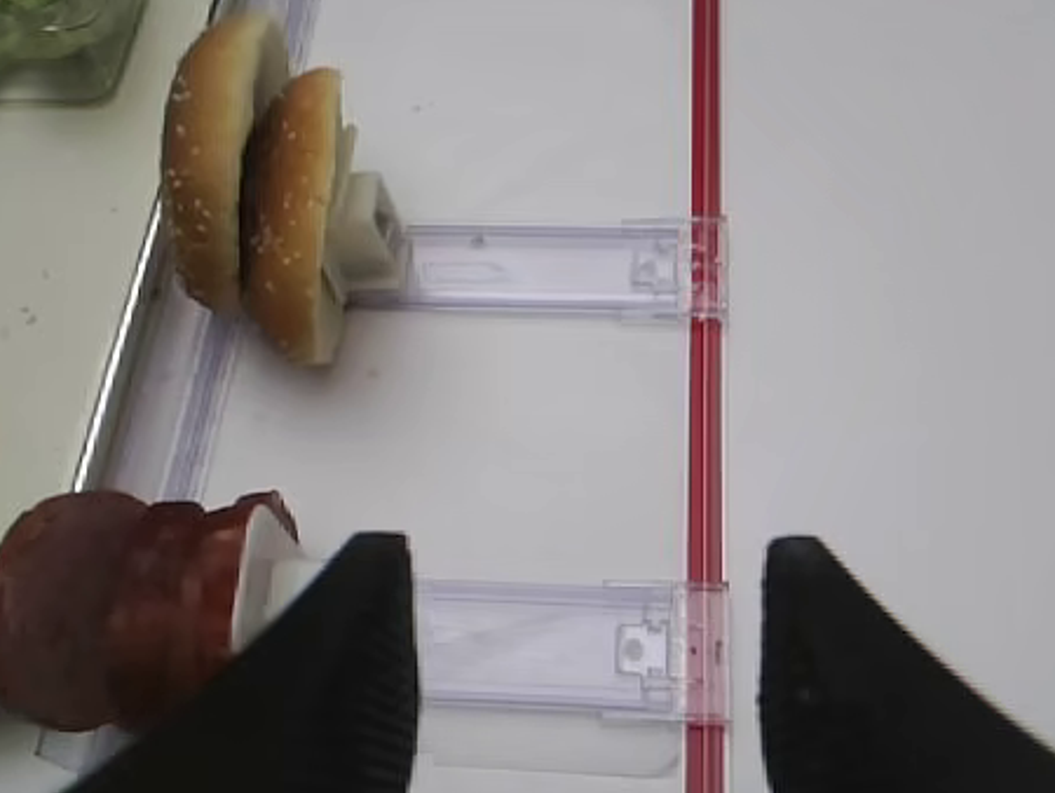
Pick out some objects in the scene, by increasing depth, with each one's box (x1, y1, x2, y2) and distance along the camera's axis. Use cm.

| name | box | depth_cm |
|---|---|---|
| sesame burger bun | [162, 12, 288, 314] | 32.1 |
| sesame burger bun | [241, 68, 349, 366] | 32.1 |
| clear plastic rail | [38, 558, 731, 772] | 32.8 |
| clear plastic rail | [352, 221, 727, 321] | 39.4 |

